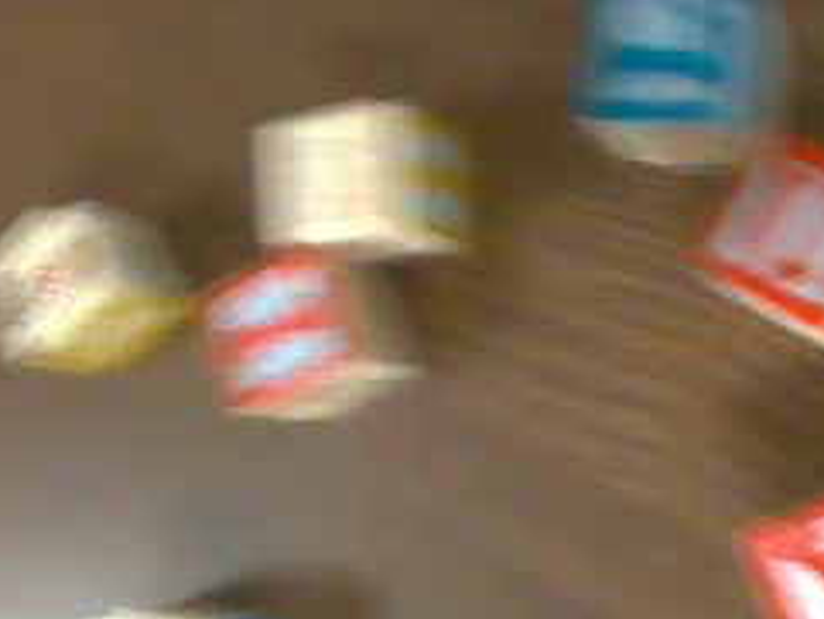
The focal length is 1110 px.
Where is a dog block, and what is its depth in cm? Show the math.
Pixel: (83, 299)
Endpoints: (26, 213), (121, 363)
Apparent size = √((121 − 26)² + (363 − 213)²) = 178 px
Real size ≈ 4.7 cm
Depth = focal length × real size / apparent size = 1110 × 4.7 / 178 = 29.3 cm
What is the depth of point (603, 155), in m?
0.26
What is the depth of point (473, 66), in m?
0.28
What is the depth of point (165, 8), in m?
0.32
